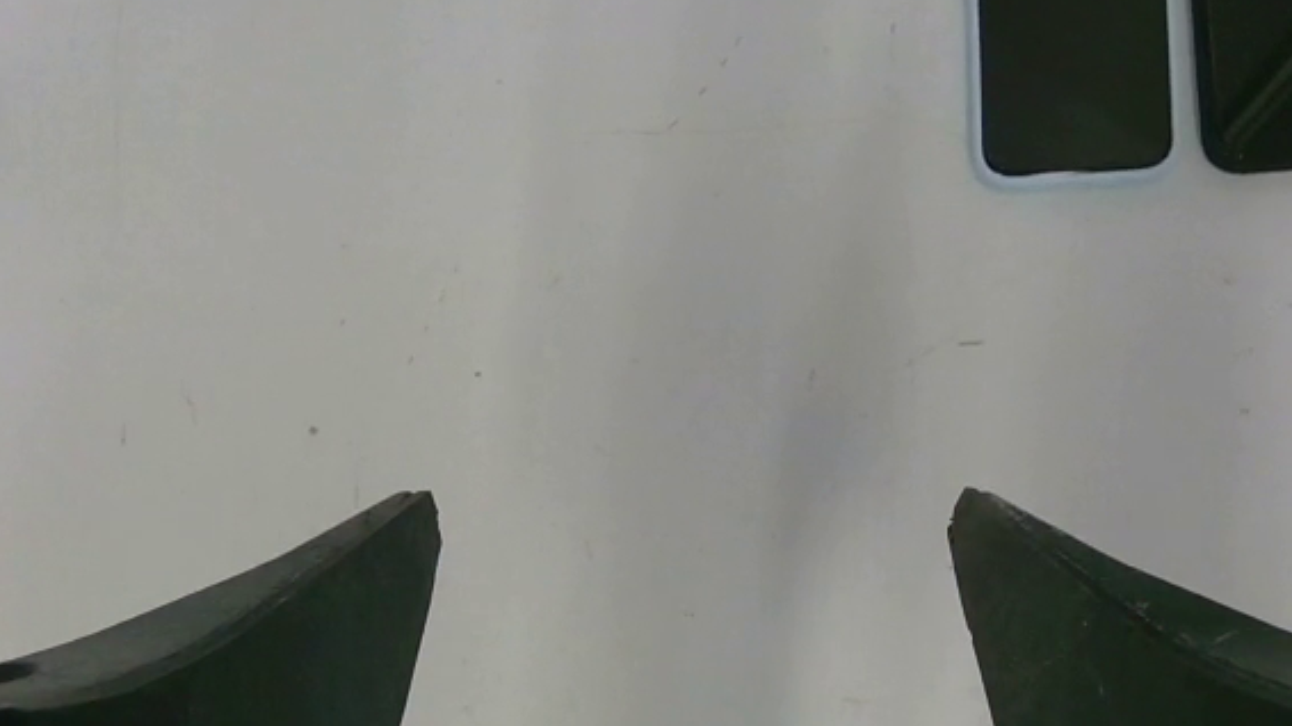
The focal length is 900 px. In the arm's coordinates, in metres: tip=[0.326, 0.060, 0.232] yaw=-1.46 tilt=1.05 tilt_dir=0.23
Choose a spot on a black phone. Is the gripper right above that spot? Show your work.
Black phone: at (1071, 10)
Spot straight below the gripper: (812, 530)
Gap right in the picture ≈ 0.109 m
Gap up in the picture ≈ 0.201 m
Picture right, in the arm's axes = (cos(yaw), sin(yaw)) = (cos(-1.46), sin(-1.46)) = (0.111, -0.994)
Picture up, in the arm's axes = (-sin(yaw), cos(yaw)) = (0.994, 0.111)
Move = gap right * picture right + gap up * picture up = 0.109 * (0.111, -0.994) + 0.201 * (0.994, 0.111) = (0.212, -0.086) m
Target = tip + move = (0.326, 0.060) + (0.212, -0.086) = (0.538, -0.026) m
Length of the move = sqrt(0.212^2 + (-0.086)^2) = 0.229 m
Lined up (within 0.02 m)? 0.229 >= 0.02, so no
